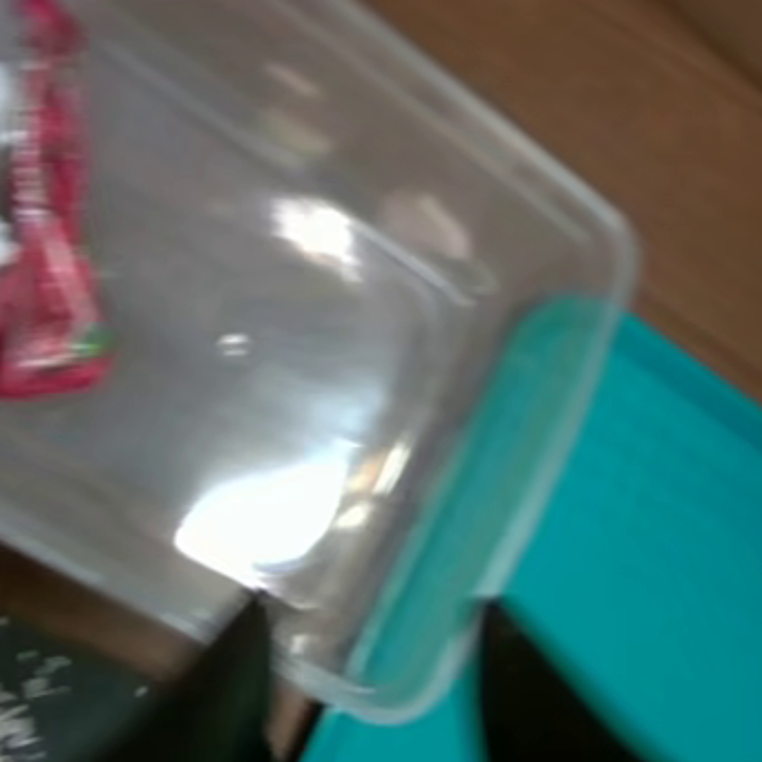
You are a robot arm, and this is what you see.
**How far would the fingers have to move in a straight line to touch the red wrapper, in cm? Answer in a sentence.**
Right now, the red wrapper is 20.3 cm from the gripper tips.

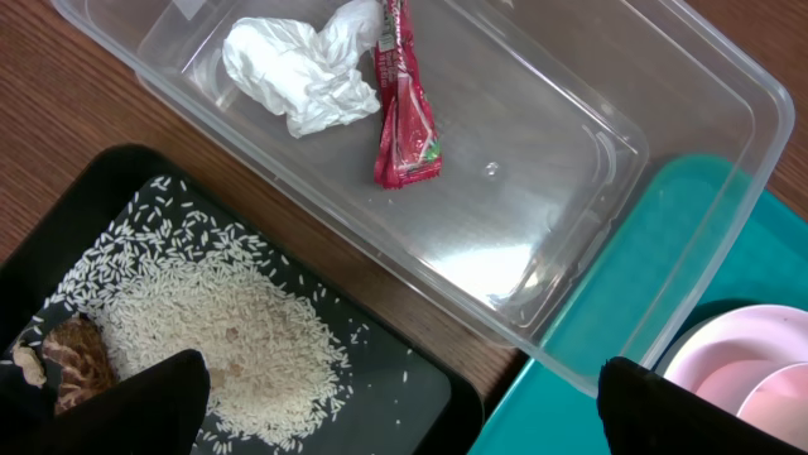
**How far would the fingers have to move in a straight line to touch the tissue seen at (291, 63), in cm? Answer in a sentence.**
Right now, the tissue seen at (291, 63) is 18.5 cm from the gripper tips.

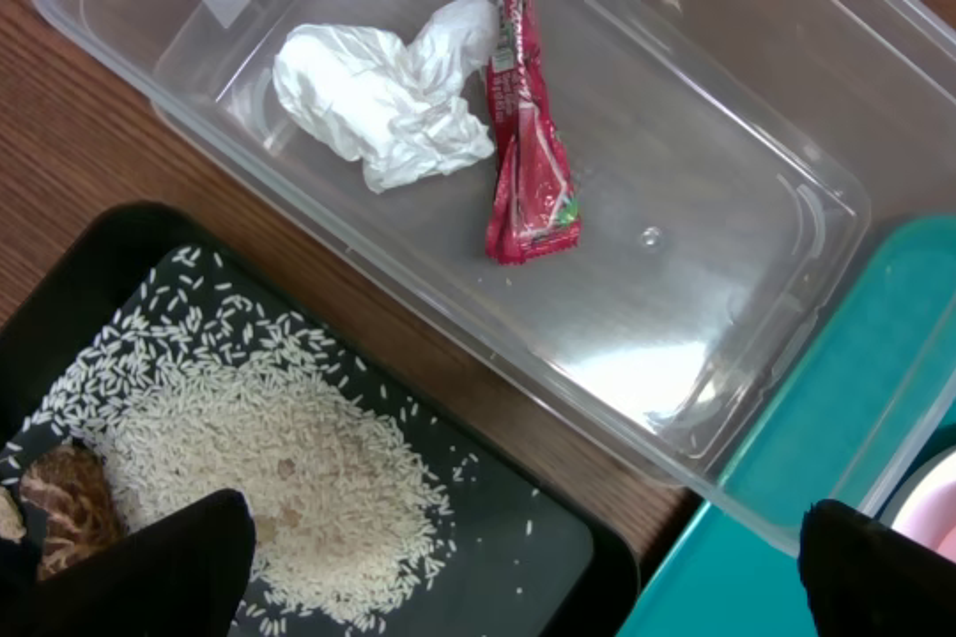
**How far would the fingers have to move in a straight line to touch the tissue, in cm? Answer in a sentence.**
Right now, the tissue is 18.5 cm from the gripper tips.

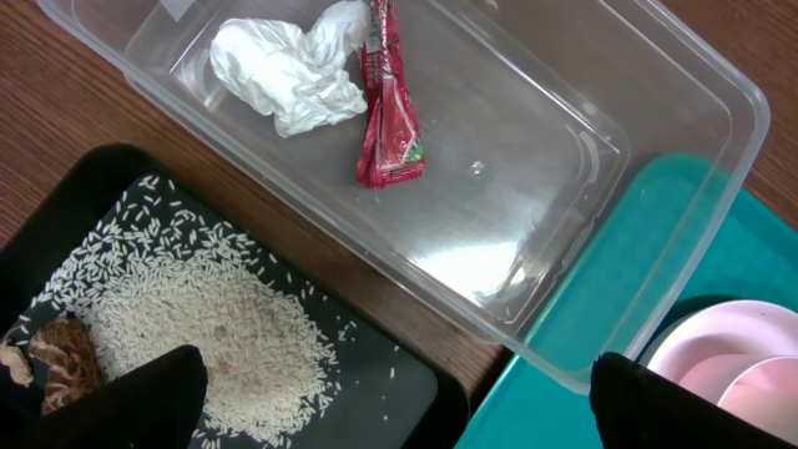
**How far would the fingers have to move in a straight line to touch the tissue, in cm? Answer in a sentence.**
Right now, the tissue is 18.6 cm from the gripper tips.

